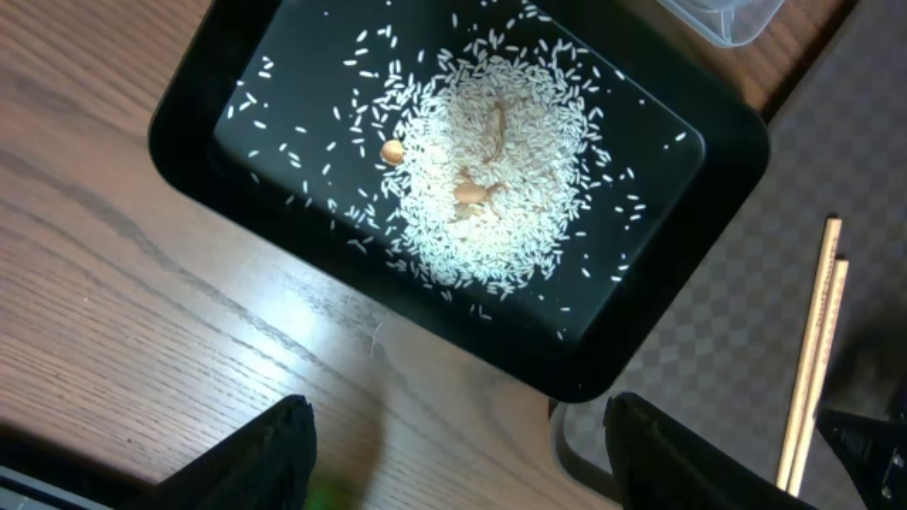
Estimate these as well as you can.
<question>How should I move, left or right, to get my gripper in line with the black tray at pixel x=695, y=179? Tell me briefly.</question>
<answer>Should be right.</answer>
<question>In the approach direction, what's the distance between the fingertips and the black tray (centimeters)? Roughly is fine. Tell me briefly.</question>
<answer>Approximately 20 cm.</answer>
